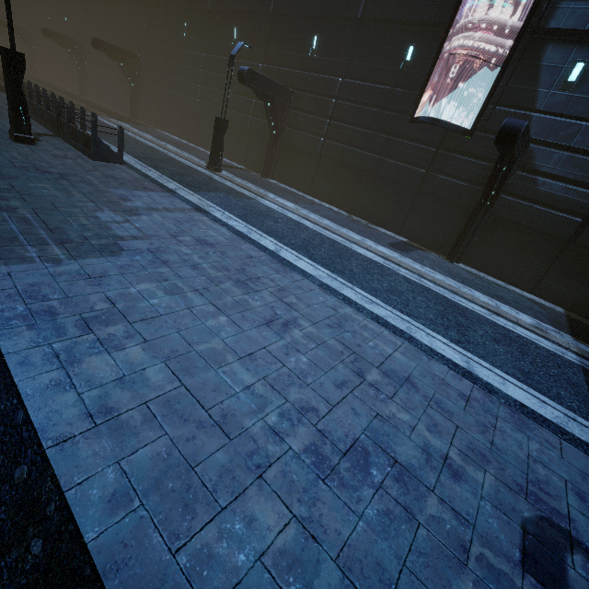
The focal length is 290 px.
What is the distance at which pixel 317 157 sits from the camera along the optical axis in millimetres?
16875

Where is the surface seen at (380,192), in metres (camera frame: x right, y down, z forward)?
(4.38, -5.18, 15.00)

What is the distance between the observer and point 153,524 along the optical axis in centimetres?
210

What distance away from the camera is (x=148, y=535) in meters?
2.04

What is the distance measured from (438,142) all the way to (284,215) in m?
7.72

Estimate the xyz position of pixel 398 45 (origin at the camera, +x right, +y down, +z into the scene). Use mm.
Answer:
(4694, -11187, 13234)

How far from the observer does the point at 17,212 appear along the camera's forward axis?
5496mm

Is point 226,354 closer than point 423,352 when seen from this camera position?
Yes

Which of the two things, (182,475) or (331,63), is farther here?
(331,63)

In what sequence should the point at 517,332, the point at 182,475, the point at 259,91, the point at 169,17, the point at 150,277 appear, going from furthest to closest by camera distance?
the point at 169,17 → the point at 259,91 → the point at 517,332 → the point at 150,277 → the point at 182,475

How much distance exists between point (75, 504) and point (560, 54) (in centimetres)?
1669

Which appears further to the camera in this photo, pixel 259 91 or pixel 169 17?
pixel 169 17

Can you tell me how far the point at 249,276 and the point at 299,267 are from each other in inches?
63.9

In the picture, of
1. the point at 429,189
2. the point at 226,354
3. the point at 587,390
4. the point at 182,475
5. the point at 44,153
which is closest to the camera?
the point at 182,475

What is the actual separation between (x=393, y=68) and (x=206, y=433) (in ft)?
55.1

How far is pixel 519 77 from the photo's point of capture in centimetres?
1098

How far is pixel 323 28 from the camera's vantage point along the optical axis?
15.2m

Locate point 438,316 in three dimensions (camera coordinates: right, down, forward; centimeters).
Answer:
(345, 52, 705)

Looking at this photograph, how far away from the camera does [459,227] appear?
13109 mm

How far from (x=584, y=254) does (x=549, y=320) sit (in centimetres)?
363

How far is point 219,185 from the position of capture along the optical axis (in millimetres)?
12773

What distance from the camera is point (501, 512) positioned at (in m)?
2.99

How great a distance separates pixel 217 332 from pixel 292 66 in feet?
60.7
